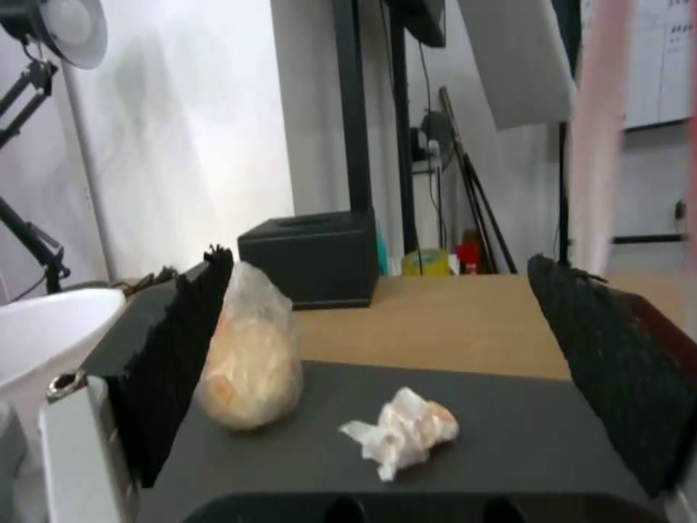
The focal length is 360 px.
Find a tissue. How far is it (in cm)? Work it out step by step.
Location: (402, 430)
Endpoints: (361, 456), (442, 406)
Apparent size = sqrt((442 - 361)^2 + (456 - 406)^2) = 95 px
Actual size: about 7.3 cm
Distance from the camera = focal length * actual size / apparent size = 360 * 7.3 / 95 = 27.7 cm
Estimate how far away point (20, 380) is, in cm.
23.7
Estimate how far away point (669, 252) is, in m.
2.340
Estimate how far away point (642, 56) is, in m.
2.059
